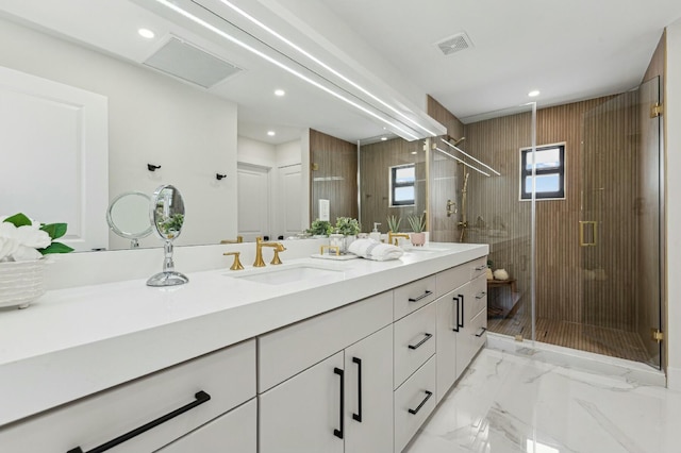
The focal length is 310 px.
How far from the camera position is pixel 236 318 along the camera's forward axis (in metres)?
0.71

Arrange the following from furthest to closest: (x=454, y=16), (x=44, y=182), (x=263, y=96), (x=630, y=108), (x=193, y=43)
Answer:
(x=630, y=108), (x=454, y=16), (x=263, y=96), (x=193, y=43), (x=44, y=182)

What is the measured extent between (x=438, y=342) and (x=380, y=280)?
806 millimetres

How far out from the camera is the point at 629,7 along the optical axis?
186cm

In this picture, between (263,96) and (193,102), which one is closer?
(193,102)

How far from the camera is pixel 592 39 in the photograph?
2164 mm

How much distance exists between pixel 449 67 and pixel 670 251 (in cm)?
204

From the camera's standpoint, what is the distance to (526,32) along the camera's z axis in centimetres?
208

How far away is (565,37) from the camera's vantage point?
7.02ft

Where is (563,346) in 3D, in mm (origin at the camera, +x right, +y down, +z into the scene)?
(1901, 1021, 2631)

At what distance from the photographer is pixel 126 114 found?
1066 mm

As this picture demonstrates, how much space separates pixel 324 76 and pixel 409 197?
1321 millimetres

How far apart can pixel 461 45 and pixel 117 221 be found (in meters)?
2.37

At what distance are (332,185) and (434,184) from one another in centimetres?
140

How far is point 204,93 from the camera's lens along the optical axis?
1.27 m

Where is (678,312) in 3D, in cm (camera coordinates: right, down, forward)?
(226, 57, 206)

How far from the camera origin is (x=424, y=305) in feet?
5.09

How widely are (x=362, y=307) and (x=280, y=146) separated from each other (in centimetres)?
95

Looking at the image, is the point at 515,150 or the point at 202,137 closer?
the point at 202,137

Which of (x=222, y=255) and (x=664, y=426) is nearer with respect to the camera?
(x=222, y=255)

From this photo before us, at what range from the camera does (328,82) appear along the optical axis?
6.14ft

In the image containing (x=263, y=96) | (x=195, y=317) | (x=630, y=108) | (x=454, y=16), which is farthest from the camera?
(x=630, y=108)

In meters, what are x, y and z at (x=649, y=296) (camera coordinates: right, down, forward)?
(2.41, 0.54, 2.40)
